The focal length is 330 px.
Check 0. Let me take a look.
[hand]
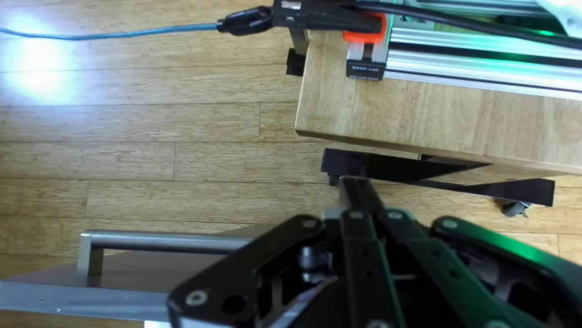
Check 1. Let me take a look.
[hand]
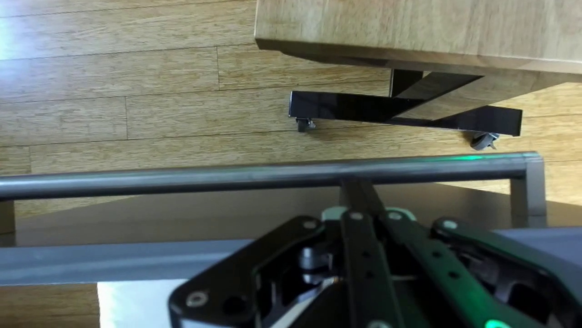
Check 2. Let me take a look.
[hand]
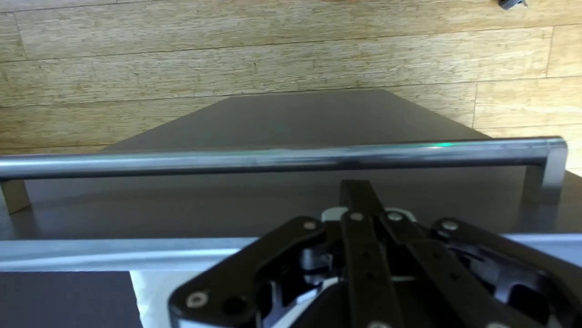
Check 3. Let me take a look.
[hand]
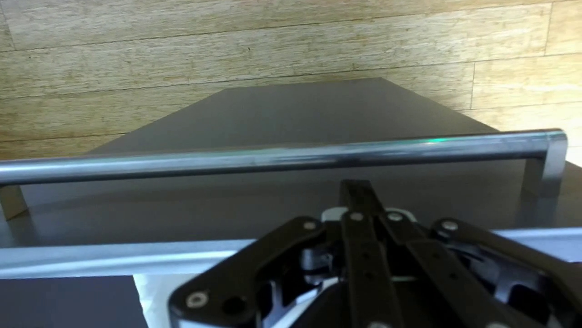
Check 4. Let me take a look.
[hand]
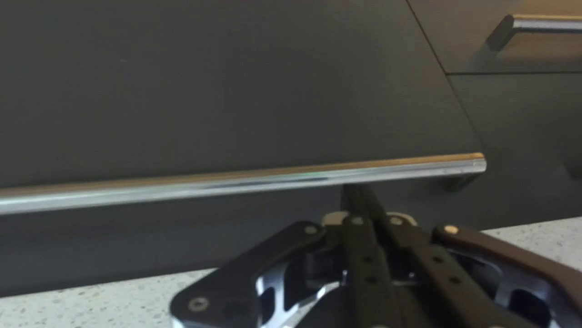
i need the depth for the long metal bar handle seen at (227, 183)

about 18.1 centimetres

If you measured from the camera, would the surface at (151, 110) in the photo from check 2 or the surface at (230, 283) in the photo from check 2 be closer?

the surface at (230, 283) in the photo from check 2

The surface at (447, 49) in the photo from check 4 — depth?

about 33.6 centimetres

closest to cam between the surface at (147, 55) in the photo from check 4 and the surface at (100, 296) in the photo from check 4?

the surface at (100, 296) in the photo from check 4

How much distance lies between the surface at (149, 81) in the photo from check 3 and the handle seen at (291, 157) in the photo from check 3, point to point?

about 99.2 centimetres

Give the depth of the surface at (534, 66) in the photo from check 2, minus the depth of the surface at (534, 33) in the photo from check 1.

64.8 centimetres

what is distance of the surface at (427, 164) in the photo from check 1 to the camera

about 19.4 centimetres

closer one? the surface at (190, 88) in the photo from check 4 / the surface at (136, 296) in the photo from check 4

the surface at (136, 296) in the photo from check 4

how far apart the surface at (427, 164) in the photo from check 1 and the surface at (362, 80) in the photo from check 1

about 86.7 centimetres

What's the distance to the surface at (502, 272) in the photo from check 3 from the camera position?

about 10.4 centimetres

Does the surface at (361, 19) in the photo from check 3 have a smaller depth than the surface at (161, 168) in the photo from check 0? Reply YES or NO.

YES

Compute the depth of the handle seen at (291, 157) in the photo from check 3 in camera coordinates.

about 17.9 centimetres

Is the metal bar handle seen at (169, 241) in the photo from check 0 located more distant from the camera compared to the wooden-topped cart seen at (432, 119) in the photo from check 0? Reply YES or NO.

NO

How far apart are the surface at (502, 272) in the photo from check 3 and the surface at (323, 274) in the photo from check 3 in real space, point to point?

about 5.8 centimetres

